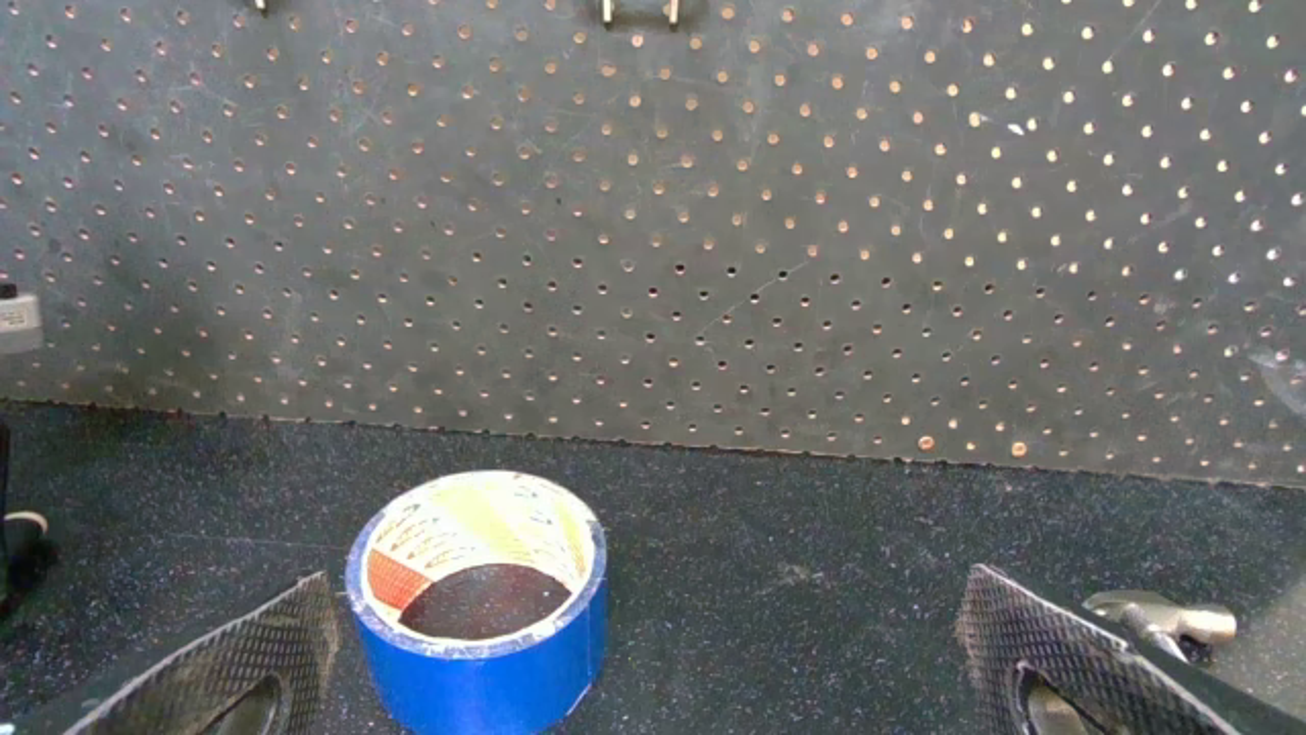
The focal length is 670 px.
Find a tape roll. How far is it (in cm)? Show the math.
Position in the image: (505, 682)
Edge pixels: (349, 602), (605, 602)
Apparent size = 605 − 349 = 256 px
Real size ≈ 8.6 cm
Distance = focal length × real size ÷ apparent size = 670 × 8.6 ÷ 256 = 22.5 cm
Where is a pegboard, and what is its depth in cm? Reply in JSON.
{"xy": [878, 227], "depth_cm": 32.3}
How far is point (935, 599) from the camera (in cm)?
29.3
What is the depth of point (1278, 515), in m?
0.351
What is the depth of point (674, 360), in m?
0.358
